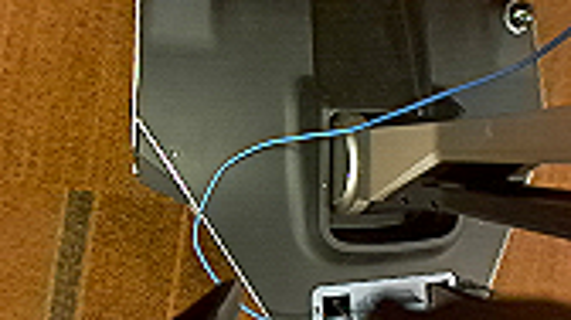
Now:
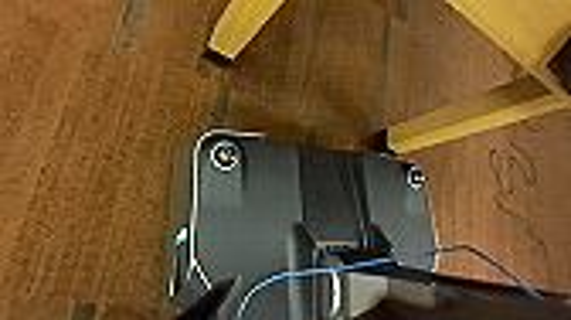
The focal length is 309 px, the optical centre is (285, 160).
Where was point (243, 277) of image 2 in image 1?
[214, 145]
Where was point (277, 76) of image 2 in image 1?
out of view
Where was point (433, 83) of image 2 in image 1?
out of view
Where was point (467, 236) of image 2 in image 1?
out of view
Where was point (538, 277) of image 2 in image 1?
out of view
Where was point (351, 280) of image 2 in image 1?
[375, 143]
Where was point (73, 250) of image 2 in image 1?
[56, 133]
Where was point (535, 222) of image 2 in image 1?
out of view
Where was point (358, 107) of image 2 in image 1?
out of view
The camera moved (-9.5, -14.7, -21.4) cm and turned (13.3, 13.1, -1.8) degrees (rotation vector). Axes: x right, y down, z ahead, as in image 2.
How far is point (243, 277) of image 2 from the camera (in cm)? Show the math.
Same point in image 1: (214, 145)
Lens distortion: small
With the camera's turn undone = (214, 145) rotated by (-13.3, -13.1, 1.8) degrees = (131, 216)
Disparity in x = 131 - 243 = -112 px
Pixels from centre = 131 - 285 = -154 px
Depth = (focal length × move right - pixels from centre × move ahead) / disparity = (309 × (-9.5) - (-154) × (-21.4)) / (-112) = (-2935.5 - 3295.6) / (-112) = -6231.1 / (-112) = 55.6 cm
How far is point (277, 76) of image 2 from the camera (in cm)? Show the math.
Same point in image 1: out of view, so can't triangulate
Depth ≈ 104.7 cm
